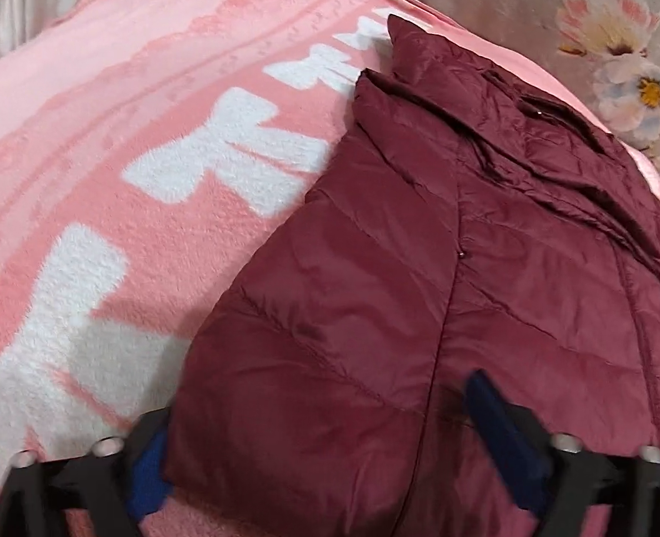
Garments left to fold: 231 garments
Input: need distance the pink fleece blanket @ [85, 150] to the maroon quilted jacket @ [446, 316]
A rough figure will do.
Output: They're about 21 cm apart.
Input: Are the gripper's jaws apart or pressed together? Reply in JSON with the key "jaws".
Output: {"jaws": "apart"}
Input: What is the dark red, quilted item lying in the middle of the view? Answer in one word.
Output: Jacket
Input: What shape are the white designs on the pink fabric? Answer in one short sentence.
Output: The white designs are shaped like ribbon bows.
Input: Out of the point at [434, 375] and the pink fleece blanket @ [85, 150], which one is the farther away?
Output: the pink fleece blanket @ [85, 150]
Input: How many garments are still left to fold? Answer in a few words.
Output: 231 garments
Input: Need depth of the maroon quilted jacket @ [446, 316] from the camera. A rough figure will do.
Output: Its depth is about 14 cm.
